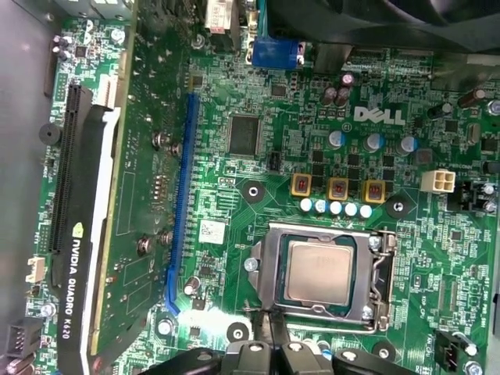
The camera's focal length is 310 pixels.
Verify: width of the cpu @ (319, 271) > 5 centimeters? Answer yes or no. No.
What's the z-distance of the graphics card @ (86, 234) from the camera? 9.7 centimeters.
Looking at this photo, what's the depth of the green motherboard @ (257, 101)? 16.6 centimeters.
